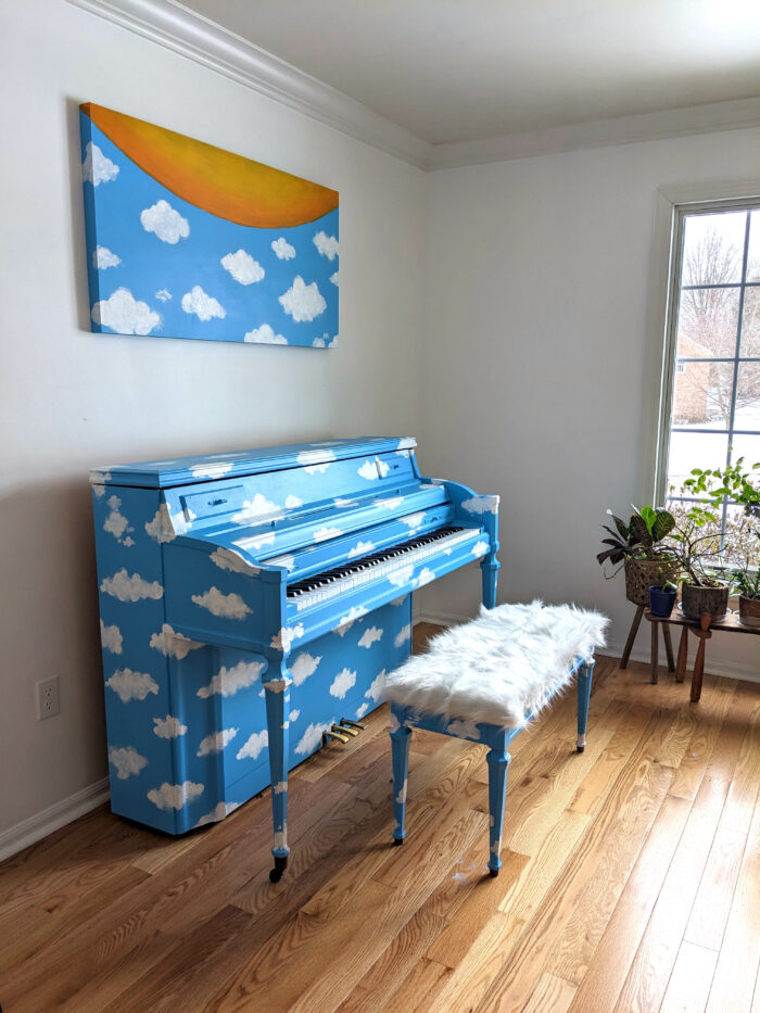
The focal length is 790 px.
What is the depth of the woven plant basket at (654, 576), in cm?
337.3
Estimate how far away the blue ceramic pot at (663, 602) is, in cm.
327.1
